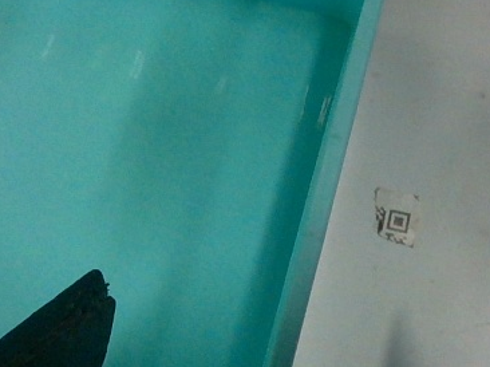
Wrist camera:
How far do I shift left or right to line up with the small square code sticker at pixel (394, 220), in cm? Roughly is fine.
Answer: right 3 centimeters
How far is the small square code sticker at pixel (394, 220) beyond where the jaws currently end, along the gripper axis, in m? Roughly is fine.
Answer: 0.08 meters
